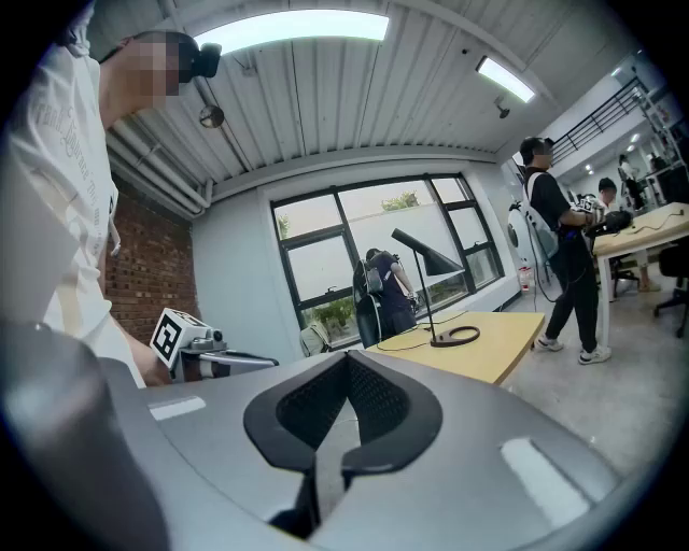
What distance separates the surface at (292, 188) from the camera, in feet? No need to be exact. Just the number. 7
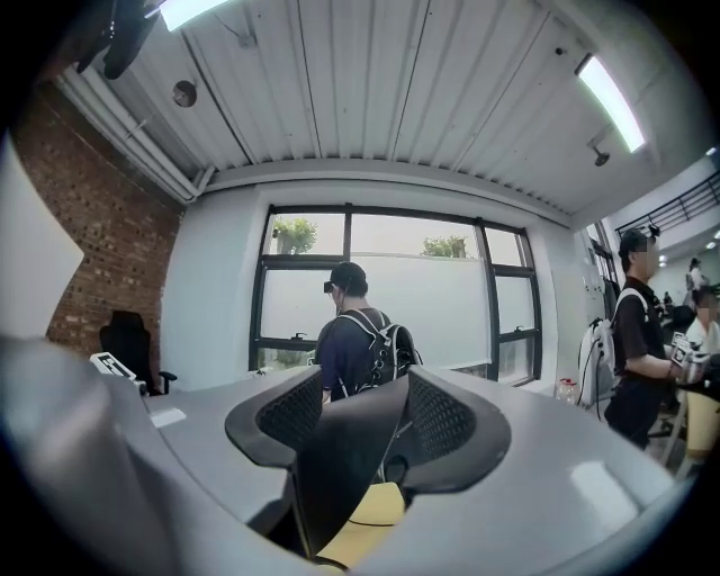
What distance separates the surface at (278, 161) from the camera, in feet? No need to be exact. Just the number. 5
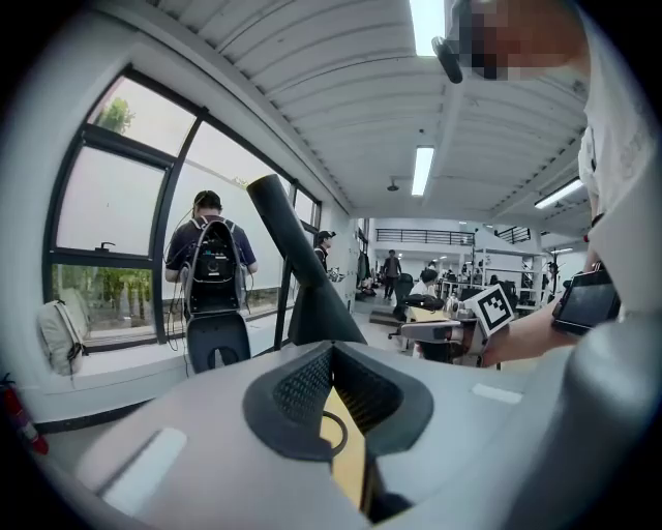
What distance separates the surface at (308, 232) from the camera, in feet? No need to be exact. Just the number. 10
